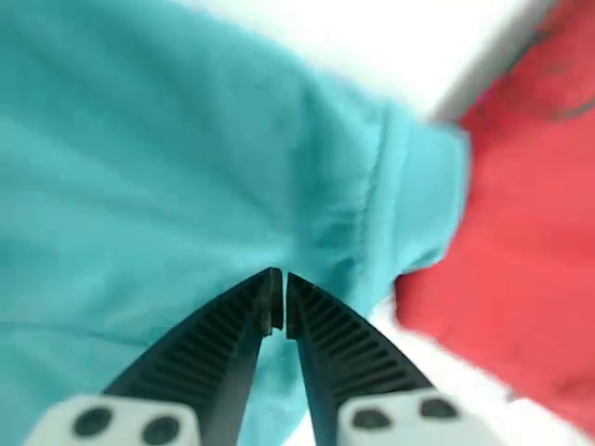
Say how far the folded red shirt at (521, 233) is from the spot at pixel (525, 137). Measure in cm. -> 2.8 cm
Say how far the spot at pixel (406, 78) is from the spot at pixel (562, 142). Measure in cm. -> 5.0 cm
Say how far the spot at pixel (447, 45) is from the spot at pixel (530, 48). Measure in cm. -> 2.4 cm
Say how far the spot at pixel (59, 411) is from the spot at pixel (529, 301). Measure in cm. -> 12.9 cm
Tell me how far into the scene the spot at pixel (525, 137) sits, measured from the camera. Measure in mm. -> 120 mm
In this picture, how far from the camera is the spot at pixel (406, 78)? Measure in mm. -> 135 mm
